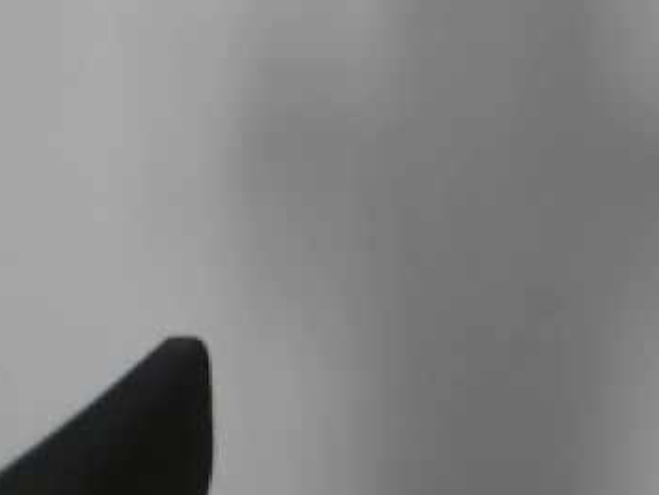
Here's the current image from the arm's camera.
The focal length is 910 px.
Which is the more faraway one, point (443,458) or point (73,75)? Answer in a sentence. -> Point (73,75) is the more distant one.
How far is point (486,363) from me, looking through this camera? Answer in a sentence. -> It's roughly 7.9 inches from the lens.
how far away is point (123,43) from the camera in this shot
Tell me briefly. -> Depth: 9.1 inches.
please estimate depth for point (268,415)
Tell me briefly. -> Close to 8.5 inches.
